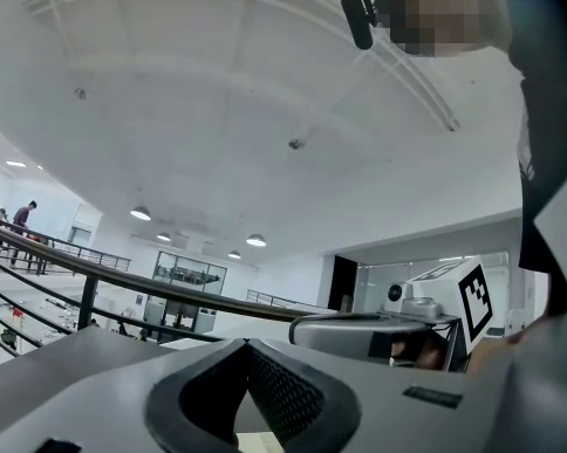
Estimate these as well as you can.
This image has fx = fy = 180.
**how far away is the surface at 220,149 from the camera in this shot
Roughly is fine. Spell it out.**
eleven feet

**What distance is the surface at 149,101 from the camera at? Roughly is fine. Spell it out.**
seven feet

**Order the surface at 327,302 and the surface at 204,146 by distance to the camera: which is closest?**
the surface at 204,146

